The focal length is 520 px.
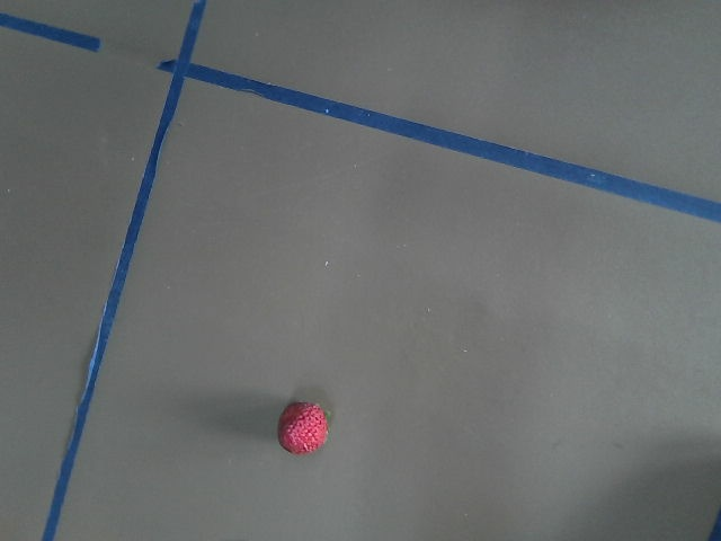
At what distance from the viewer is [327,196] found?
33.2 centimetres

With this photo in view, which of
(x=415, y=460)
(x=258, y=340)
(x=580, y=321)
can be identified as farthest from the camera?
(x=258, y=340)

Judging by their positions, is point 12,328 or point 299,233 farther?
point 12,328

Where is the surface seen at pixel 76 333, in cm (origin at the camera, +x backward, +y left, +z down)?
(-38.1, 20.9, 4.7)

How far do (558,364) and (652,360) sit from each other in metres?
0.05

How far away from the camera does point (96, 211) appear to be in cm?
37.6

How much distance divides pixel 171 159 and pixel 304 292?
0.13m

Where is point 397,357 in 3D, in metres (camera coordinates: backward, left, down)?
(-0.322, -0.022, 0.055)

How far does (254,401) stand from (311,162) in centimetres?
16.2

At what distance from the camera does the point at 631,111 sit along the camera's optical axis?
0.29 m

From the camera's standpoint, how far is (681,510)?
28.2cm

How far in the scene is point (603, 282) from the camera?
11.49 inches

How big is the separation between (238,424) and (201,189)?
160 mm

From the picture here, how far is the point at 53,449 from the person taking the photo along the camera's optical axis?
0.39m

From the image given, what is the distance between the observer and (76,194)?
0.38m

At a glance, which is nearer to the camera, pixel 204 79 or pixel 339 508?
pixel 339 508

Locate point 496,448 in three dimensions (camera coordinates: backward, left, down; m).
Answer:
(-0.307, -0.079, 0.106)

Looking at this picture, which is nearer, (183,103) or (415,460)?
(415,460)

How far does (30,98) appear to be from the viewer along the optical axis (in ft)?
1.28

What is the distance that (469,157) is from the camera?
0.31m

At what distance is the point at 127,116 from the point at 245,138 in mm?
93

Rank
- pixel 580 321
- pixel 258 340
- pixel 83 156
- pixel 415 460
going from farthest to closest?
pixel 83 156 > pixel 258 340 > pixel 415 460 > pixel 580 321

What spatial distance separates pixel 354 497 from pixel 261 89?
0.27m
